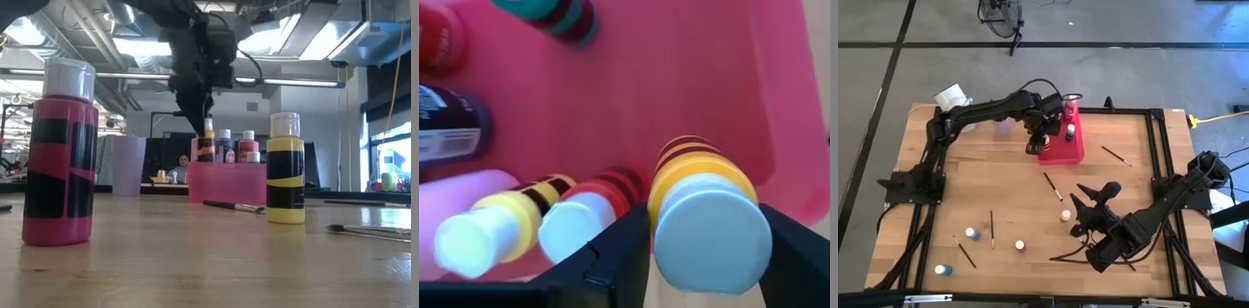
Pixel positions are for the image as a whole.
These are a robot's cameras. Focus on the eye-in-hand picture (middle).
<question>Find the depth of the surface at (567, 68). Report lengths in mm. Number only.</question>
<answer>233</answer>
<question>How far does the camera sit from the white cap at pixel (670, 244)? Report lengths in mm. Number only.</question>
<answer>73</answer>
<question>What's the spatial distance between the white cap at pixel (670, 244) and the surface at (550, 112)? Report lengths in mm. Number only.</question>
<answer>182</answer>
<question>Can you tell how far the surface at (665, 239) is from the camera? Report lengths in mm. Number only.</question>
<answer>73</answer>
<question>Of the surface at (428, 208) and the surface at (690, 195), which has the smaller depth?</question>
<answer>surface at (690, 195)</answer>
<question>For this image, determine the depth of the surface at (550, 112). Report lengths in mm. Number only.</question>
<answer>239</answer>
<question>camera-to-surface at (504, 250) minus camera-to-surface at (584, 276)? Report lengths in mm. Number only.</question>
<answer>87</answer>
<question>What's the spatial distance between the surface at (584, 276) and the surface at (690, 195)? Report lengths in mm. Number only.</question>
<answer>27</answer>
